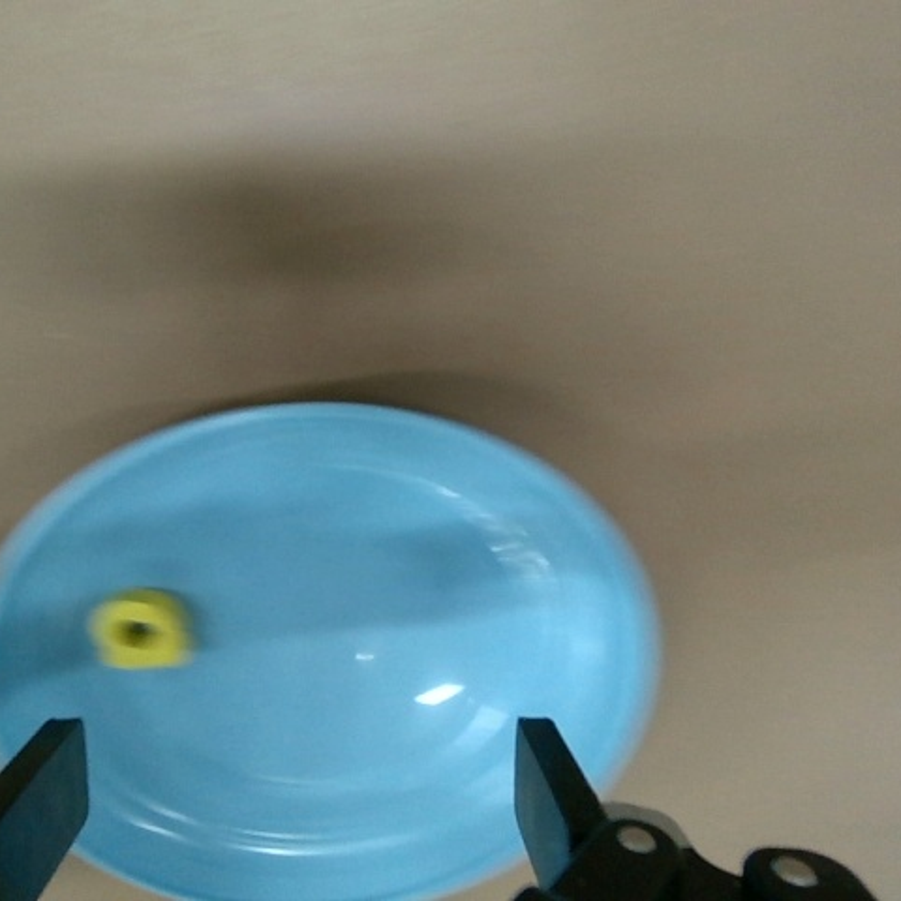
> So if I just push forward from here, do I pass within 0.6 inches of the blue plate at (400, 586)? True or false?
False
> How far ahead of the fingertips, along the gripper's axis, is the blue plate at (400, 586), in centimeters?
Around 6.0 centimeters
